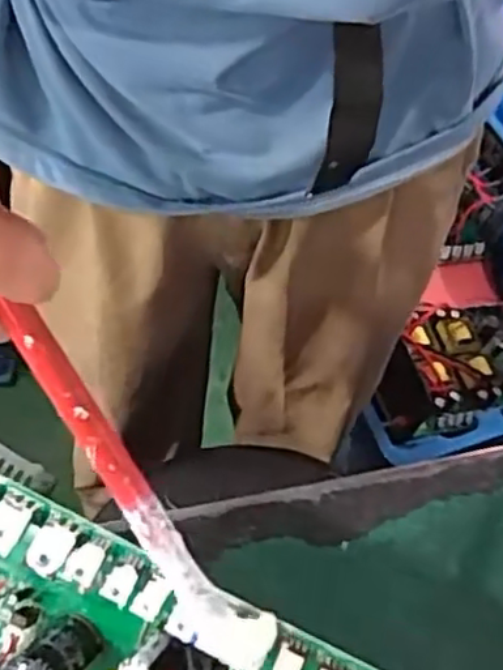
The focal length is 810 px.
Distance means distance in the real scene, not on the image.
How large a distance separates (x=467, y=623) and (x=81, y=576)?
219mm

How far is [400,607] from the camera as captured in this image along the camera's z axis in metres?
0.436

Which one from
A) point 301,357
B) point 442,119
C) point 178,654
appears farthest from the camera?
point 301,357

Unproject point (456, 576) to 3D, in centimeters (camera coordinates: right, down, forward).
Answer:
(11.1, 13.1, 44.8)

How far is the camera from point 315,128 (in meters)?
0.415

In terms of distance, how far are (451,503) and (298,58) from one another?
26.5cm

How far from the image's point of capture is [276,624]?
307mm

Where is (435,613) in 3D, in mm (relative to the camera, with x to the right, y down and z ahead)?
(97, 146, 435)

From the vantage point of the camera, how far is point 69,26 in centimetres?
40.1

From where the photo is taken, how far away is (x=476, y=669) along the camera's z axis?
0.416 metres

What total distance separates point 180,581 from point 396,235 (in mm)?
301

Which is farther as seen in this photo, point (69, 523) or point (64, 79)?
point (64, 79)

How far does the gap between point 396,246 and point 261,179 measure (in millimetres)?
120

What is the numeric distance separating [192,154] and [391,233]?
14.1 centimetres

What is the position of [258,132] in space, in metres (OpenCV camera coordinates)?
(0.003, -0.108, 0.424)

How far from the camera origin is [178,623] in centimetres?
30.6

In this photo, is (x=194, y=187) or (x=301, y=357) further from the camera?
(x=301, y=357)

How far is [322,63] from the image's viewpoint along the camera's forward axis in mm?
393

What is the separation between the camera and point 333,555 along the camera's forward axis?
0.455m

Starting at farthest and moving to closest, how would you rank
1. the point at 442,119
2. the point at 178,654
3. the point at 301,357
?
the point at 301,357 → the point at 442,119 → the point at 178,654

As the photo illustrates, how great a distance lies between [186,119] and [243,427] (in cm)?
45.4

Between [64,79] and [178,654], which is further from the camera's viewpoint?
[64,79]

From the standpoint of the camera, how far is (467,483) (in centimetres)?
48.4
